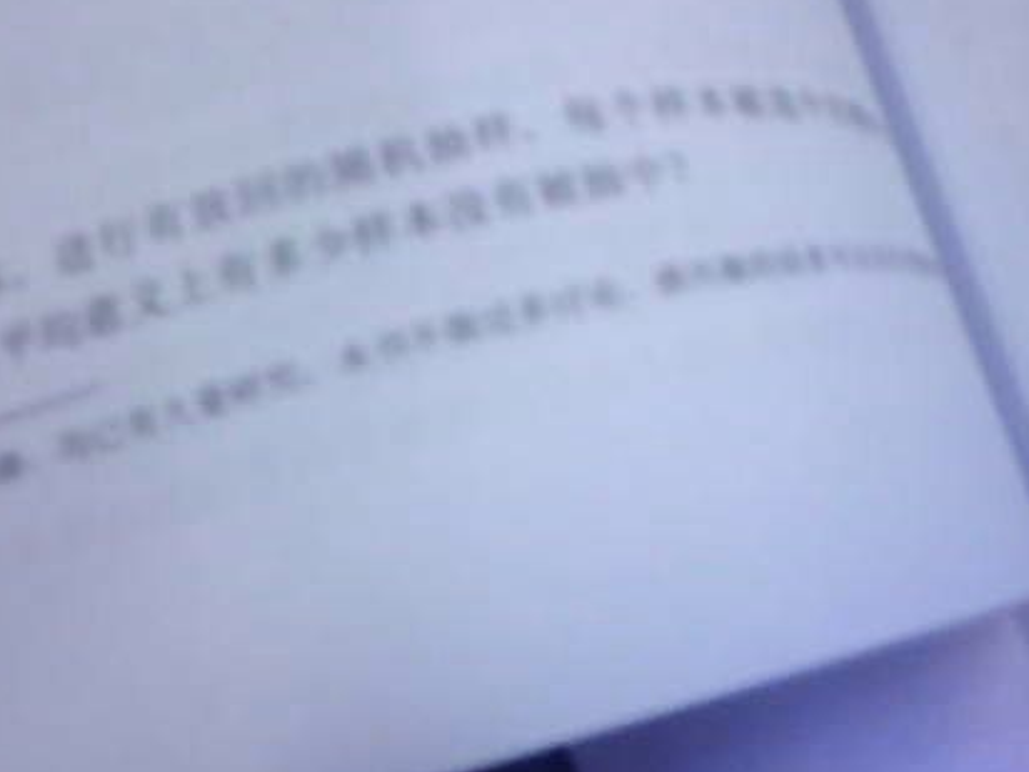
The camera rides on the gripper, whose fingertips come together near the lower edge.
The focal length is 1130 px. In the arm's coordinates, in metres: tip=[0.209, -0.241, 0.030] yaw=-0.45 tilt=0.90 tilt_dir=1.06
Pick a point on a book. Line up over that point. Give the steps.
Book: at (513, 231)
Where the gripper would land: (519, 762)
Error right in the image ≈ -0.003 m
Error up in the image ≈ 0.038 m
Image right, in the arm's axes = (cos(yaw), sin(yaw)) = (cos(-0.45), sin(-0.45)) = (0.900, -0.435)
Image up, in the arm's axes = (-sin(yaw), cos(yaw)) = (0.435, 0.900)
Move = error right · image right + error up · image up = -0.003 · (0.900, -0.435) + 0.038 · (0.435, 0.900) = (0.014, 0.036) m
New position = tip + move = (0.209, -0.241) + (0.014, 0.036) = (0.223, -0.205) m
Distance to move = √(0.014² + 0.036²) = 0.039 m
Lined up already (within 0.02 m)? 0.039 ≥ 0.02, so no
